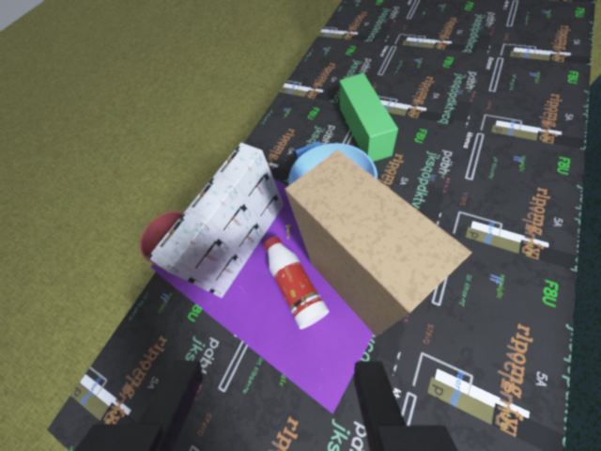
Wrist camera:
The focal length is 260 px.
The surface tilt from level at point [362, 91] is 0°.
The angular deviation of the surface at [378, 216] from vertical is 90°.
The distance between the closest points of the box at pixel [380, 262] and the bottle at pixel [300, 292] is 1.5 centimetres.
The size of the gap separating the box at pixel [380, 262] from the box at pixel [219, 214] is 10.7 centimetres.
